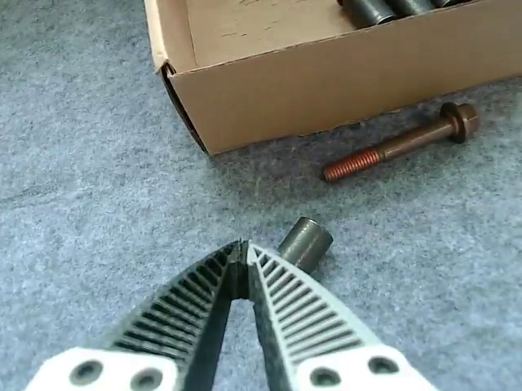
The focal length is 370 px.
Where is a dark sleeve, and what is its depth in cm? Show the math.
Position in the image: (307, 243)
Opposite edges: (289, 233), (322, 255)
Size in pixels = sqrt((322 - 289)^2 + (255 - 233)^2) = 40 px
Actual size: about 1.7 cm
Distance = focal length * actual size / size in pixels = 370 * 1.7 / 40 = 15.7 cm
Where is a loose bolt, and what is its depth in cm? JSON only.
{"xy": [400, 145], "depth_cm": 17.3}
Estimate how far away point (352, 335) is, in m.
0.09
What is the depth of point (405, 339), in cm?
14.6
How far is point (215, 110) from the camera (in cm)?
16.0
